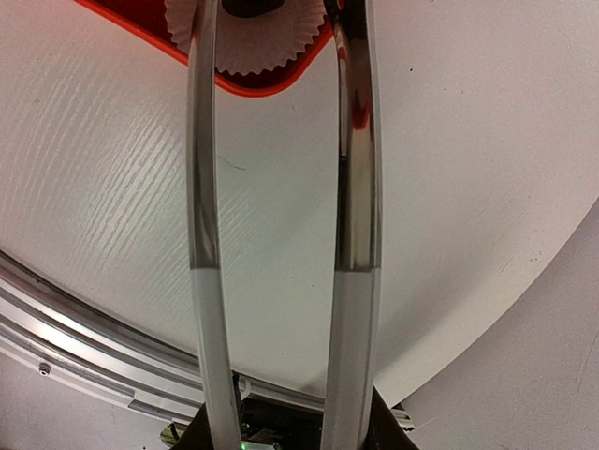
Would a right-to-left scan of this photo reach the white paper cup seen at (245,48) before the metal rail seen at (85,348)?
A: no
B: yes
B
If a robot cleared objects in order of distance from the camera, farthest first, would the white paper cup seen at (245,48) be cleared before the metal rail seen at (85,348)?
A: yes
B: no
B
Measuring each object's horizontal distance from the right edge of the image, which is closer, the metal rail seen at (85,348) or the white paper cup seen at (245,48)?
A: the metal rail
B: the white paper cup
B
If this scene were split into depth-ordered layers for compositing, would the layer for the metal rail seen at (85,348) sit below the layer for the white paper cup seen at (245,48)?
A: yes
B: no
A
